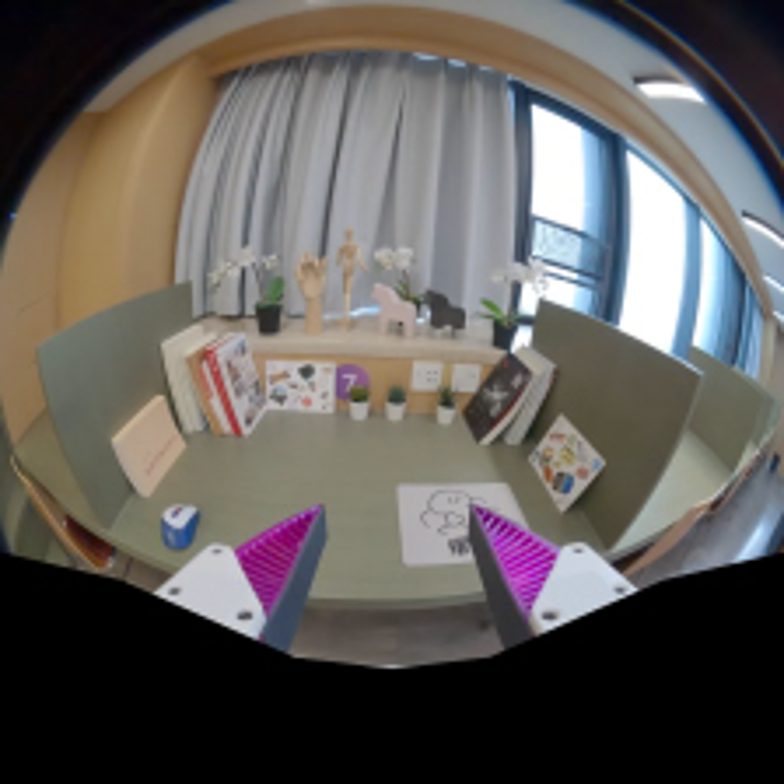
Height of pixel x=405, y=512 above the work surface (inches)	0.0
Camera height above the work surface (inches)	18.1
